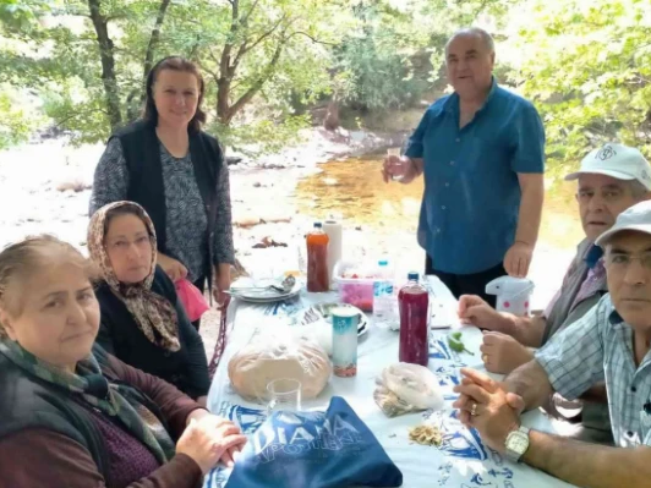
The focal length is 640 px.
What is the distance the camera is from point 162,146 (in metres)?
2.58

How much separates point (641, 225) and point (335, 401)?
74 cm

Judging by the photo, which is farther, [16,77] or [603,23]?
[603,23]

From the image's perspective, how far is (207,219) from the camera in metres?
2.69

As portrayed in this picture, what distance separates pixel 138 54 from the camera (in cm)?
467

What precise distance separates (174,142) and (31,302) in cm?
146

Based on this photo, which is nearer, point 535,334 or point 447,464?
point 447,464

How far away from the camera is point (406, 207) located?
7884 mm

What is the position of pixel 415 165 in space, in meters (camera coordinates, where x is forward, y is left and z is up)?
(3.26, -0.46, 0.40)

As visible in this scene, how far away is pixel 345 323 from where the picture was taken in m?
1.67

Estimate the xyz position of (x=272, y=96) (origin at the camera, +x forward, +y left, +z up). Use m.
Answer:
(5.64, 0.47, 1.31)

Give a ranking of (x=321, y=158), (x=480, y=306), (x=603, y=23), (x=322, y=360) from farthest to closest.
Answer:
(x=321, y=158) → (x=603, y=23) → (x=480, y=306) → (x=322, y=360)

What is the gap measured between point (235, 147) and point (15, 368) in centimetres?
423

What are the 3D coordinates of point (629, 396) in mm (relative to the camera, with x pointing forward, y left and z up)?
(1426, -686, -345)

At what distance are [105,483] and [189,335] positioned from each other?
3.02 feet

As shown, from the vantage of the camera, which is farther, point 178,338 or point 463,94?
point 463,94

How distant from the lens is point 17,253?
127 cm

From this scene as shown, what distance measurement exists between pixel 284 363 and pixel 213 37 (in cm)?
373

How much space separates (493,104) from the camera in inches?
113

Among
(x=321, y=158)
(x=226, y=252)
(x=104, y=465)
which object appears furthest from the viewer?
(x=321, y=158)

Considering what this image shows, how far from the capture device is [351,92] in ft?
32.7

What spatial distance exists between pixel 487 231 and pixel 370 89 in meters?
7.57

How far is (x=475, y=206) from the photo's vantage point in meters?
2.91
